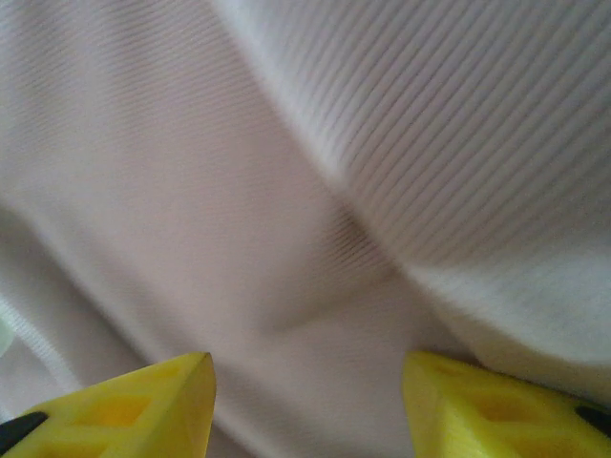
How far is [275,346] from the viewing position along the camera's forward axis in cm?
11.6

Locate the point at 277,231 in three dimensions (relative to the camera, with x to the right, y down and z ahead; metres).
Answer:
(-0.006, 0.000, 0.102)

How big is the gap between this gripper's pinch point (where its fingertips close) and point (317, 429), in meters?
0.038

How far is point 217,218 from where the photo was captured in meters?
0.112

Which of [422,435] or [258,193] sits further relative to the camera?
[258,193]

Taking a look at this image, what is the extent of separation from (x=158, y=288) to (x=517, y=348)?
0.373ft

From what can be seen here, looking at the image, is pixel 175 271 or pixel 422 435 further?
pixel 175 271

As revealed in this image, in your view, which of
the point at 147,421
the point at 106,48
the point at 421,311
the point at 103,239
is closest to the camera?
the point at 147,421

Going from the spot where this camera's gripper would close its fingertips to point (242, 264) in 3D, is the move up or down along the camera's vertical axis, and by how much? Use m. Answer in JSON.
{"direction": "up", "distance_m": 0.025}

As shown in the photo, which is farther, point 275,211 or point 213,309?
point 213,309

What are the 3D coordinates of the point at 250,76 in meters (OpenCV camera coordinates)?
(-0.012, -0.038, 0.092)

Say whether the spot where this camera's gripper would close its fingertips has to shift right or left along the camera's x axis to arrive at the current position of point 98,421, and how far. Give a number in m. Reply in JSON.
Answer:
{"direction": "left", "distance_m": 0.039}

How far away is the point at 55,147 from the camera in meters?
0.142

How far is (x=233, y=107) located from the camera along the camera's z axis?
3.89 inches

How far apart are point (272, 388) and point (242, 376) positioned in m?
0.012

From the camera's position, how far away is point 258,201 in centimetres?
10.3

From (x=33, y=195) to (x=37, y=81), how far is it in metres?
0.053

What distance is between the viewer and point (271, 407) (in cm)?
12.6

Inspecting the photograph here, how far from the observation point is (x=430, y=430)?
7.3 centimetres

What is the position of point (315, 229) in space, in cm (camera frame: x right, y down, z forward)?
(0.4, 0.0, 9.4)

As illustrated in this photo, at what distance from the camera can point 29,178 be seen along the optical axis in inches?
6.23

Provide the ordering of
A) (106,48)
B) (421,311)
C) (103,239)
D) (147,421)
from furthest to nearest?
(103,239) → (106,48) → (421,311) → (147,421)

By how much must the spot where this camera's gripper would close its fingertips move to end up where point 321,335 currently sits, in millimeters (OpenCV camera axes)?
(4, -5, 13)

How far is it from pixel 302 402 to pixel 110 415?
0.205ft

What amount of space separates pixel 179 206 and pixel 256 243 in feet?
0.100

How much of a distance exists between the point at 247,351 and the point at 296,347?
0.065 feet

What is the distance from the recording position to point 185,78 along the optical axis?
0.104 m
